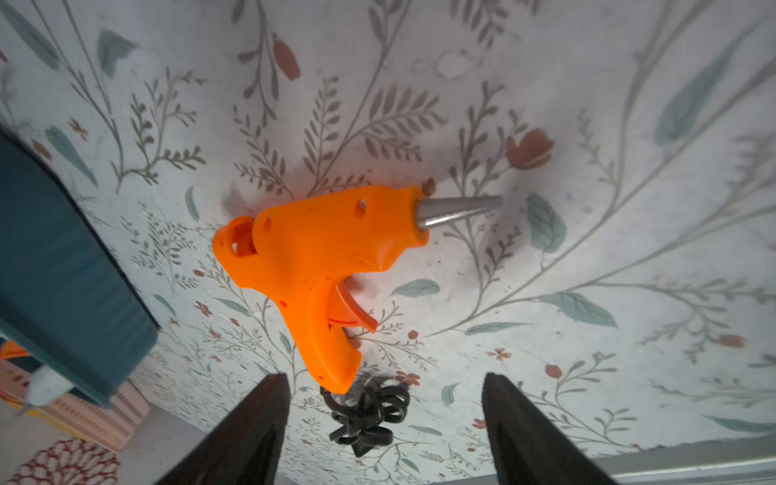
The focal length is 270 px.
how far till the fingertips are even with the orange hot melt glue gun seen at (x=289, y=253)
The remaining forward travel before the fingers are even with the orange hot melt glue gun seen at (x=289, y=253) is 3.1 cm.
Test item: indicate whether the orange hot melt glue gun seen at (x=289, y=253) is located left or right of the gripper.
Relative to my fingers, the orange hot melt glue gun seen at (x=289, y=253) is on my left.
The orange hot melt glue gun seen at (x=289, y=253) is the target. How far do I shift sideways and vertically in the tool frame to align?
Aligning the claw with the orange hot melt glue gun seen at (x=289, y=253) in the gripper's frame takes 3.9 cm to the left and 3.4 cm up.
